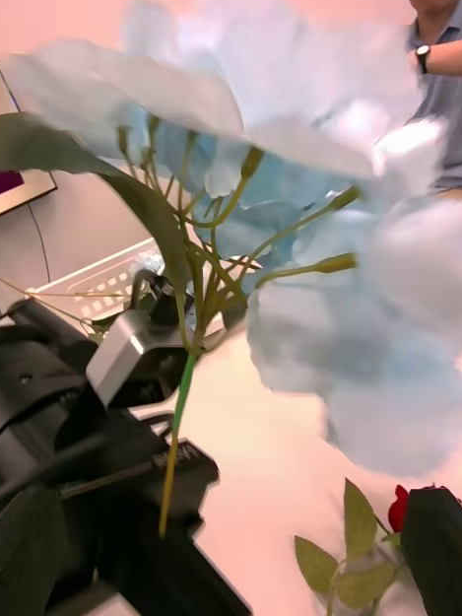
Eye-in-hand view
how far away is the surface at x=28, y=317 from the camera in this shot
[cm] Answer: About 28.5 cm
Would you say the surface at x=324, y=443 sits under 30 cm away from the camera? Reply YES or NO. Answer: NO
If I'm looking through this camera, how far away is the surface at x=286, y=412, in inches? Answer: About 19.9 in
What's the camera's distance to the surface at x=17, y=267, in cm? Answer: About 206.5 cm
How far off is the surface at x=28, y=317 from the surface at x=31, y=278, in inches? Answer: About 82.1 in
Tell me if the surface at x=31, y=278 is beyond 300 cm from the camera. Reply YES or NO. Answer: NO
